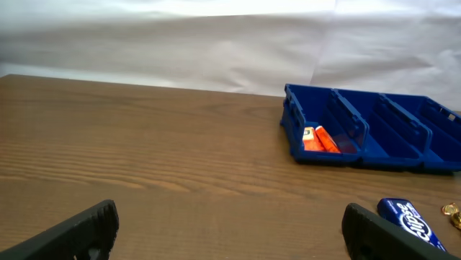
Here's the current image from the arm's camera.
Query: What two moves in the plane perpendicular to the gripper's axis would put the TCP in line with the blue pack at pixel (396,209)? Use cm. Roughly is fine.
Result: Shift 21 cm right and 14 cm down.
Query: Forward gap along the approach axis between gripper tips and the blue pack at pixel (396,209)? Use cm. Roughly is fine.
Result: 16 cm in the pointing direction.
